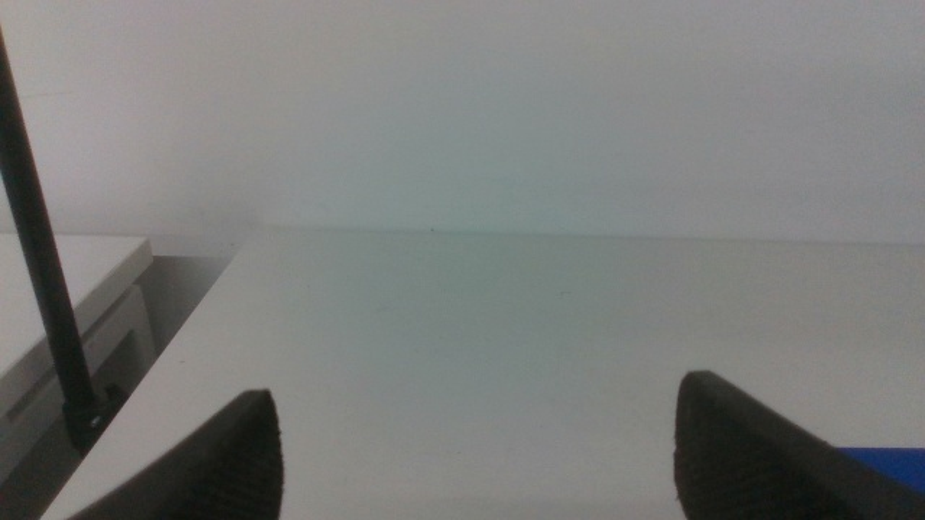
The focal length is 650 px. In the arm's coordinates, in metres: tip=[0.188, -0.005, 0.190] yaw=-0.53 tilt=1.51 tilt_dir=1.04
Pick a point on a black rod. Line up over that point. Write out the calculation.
Black rod: pixel (42, 275)
Spot straight below the gripper: below the image
Gap right in the image ~ -0.277 m
Gap up in the image ~ 0.300 m
Image right, in the arm's axes = (cos(yaw), sin(yaw)) = (cos(-0.53), sin(-0.53)) = (0.863, -0.506)
Image up, in the arm's axes = (-sin(yaw), cos(yaw)) = (0.506, 0.863)
Move = gap right * image right + gap up * image up = -0.277 * (0.863, -0.506) + 0.300 * (0.506, 0.863) = (-0.087, 0.399) m
New position = tip + move = (0.188, -0.005) + (-0.087, 0.399) = (0.101, 0.394) m
Length of the move = sqrt((-0.087)**2 + 0.399**2) = 0.408 m
Lined up before moving (within 0.02 m)? 0.408 >= 0.02, so no
